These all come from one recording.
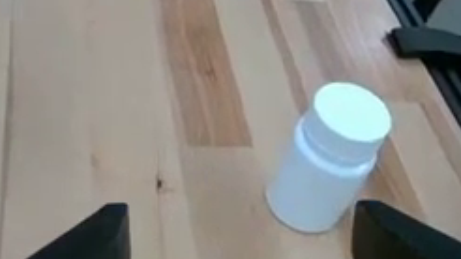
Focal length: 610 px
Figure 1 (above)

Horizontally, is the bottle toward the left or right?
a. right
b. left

a

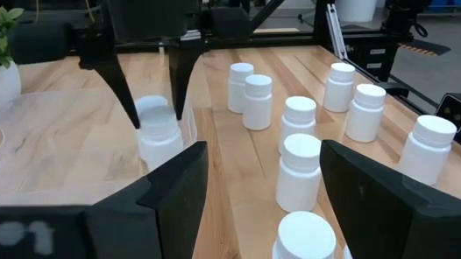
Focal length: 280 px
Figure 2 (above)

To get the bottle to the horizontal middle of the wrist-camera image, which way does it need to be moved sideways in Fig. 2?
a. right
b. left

b

